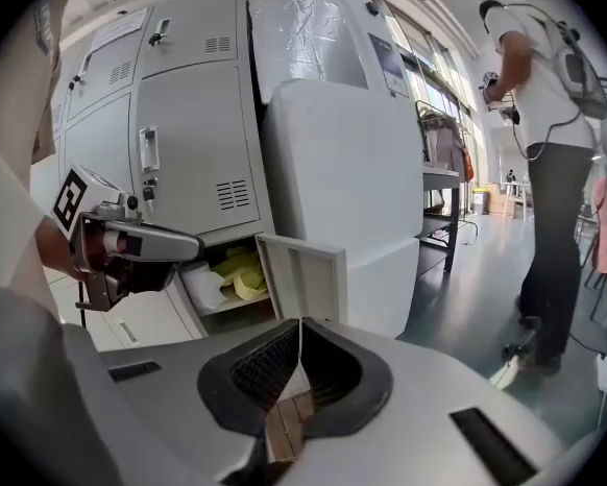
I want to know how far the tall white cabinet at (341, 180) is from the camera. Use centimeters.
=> 37.4 centimeters.
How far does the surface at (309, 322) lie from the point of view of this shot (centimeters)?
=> 9.8 centimeters.
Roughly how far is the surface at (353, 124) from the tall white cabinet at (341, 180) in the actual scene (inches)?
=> 6.4 inches.
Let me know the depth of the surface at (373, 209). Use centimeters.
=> 43.2 centimeters.
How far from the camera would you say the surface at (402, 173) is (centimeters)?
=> 44.5 centimeters.
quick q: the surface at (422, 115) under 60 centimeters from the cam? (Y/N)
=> N.
